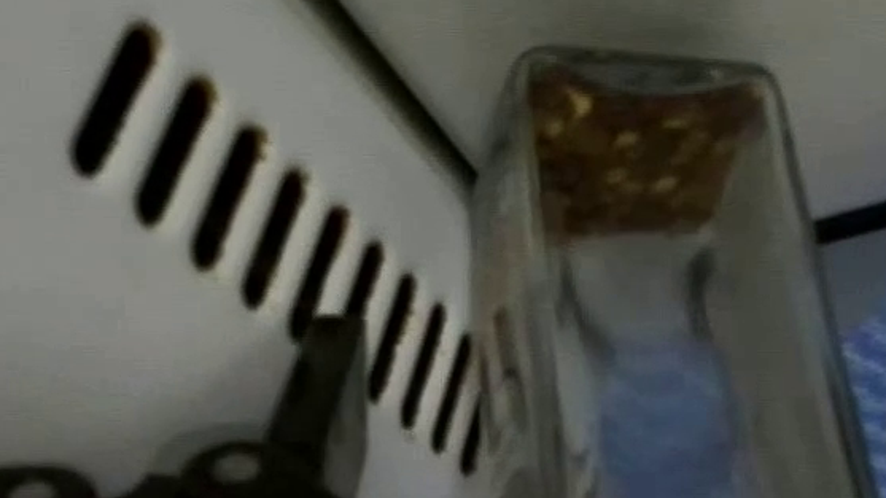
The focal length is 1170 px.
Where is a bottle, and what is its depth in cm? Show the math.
Position in the image: (680, 344)
Opposite edges: (475, 337), (833, 332)
Size in pixels = sqrt((833 - 475)**2 + (337 - 332)**2) = 358 px
Real size ~ 5.0 cm
Depth = focal length * real size / size in pixels = 1170 * 5.0 / 358 = 16.3 cm
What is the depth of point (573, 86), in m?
0.17
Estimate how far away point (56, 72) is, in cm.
12.4
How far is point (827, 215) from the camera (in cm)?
21.1
